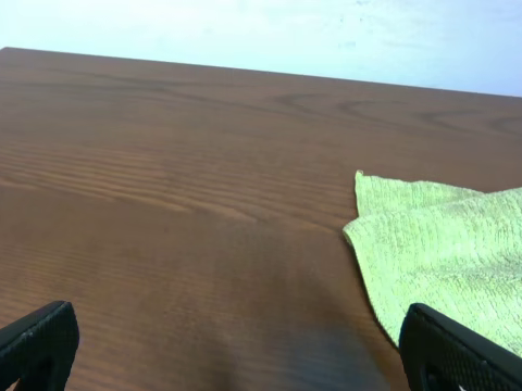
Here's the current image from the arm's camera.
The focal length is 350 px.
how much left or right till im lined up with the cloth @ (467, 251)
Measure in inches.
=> 7.7 inches right
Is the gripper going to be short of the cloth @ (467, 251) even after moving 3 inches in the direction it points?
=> Yes
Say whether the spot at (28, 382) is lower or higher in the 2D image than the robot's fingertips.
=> Lower
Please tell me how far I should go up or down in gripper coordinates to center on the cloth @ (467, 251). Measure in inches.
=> 4.0 inches down
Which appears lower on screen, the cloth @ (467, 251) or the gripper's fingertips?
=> The gripper's fingertips
